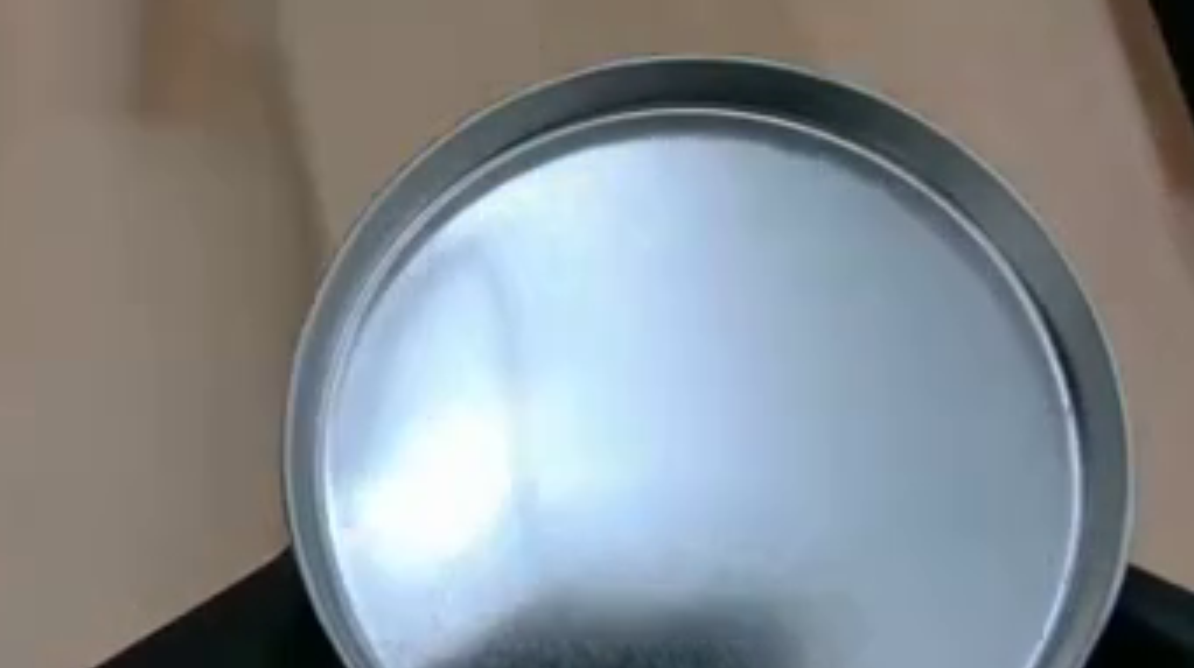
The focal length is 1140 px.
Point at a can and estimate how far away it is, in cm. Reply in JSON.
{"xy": [709, 459], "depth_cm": 9.0}
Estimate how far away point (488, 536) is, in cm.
8.7
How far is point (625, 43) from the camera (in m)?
0.276
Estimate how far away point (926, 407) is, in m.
0.093
